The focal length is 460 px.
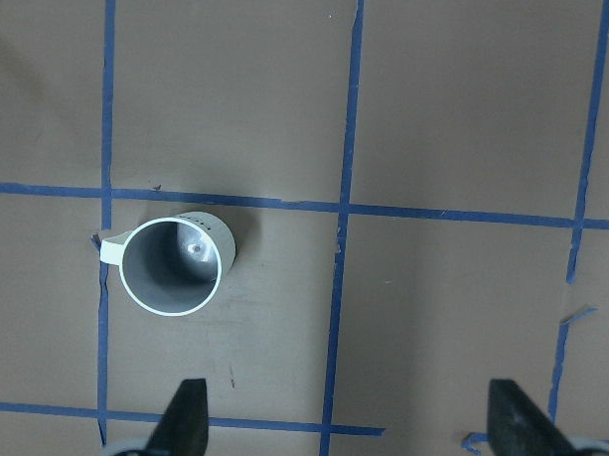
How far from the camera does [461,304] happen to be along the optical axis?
479 mm

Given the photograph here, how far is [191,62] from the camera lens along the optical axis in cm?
45.1

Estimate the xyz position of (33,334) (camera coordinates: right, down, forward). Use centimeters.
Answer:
(-28.5, 11.2, 48.6)

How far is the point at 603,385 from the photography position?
1.604 ft

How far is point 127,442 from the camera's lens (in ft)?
1.64

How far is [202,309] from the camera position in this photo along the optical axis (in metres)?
0.48

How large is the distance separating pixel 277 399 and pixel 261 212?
20.2 centimetres

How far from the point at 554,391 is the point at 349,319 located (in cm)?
23.5

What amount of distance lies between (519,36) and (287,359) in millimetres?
399

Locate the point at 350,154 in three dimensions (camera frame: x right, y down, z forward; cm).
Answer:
(4.6, -7.4, 46.1)

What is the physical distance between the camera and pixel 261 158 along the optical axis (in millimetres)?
462

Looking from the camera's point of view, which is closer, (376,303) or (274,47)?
(274,47)

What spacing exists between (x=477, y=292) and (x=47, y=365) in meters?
0.46

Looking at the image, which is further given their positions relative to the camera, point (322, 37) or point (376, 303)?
point (376, 303)

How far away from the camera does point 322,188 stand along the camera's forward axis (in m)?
0.47

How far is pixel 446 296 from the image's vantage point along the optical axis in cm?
47.8

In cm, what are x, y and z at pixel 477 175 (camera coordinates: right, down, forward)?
(17.4, -5.3, 46.2)

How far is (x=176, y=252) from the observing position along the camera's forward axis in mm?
473

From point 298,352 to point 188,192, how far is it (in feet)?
0.66

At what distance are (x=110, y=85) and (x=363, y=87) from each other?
9.77 inches
